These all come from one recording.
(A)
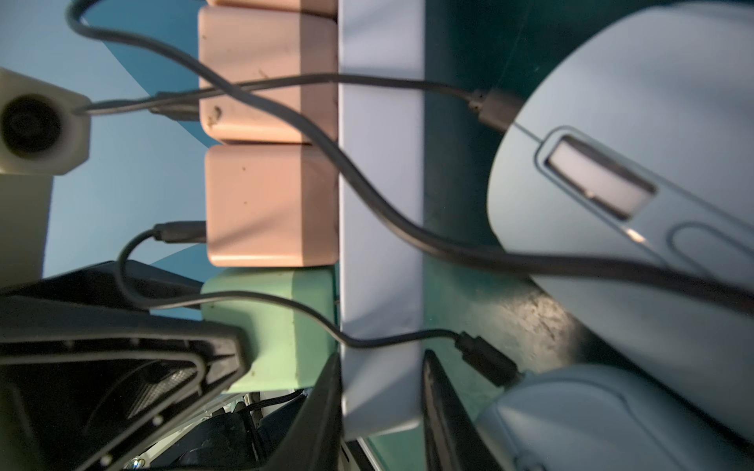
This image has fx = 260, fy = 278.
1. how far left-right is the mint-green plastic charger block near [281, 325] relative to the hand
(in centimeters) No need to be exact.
Left 3 cm.
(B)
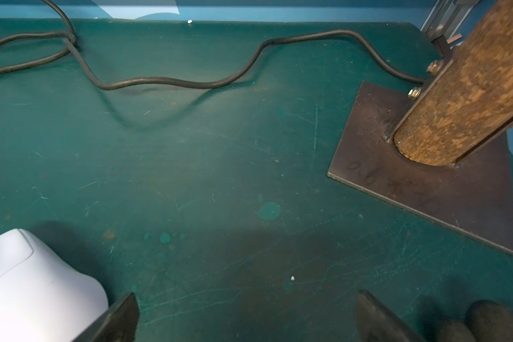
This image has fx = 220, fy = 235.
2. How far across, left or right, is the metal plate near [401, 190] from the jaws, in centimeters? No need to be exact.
Right 14 cm.
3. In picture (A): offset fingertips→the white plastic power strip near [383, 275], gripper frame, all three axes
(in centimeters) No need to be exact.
Right 0 cm; up 4 cm; forward 1 cm.
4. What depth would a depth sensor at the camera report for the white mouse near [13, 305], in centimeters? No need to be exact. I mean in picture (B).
~12 cm.
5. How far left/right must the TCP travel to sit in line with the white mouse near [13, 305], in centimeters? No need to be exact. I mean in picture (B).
Left 13 cm.
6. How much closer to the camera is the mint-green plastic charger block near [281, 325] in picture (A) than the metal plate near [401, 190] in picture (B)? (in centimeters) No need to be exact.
11 cm.
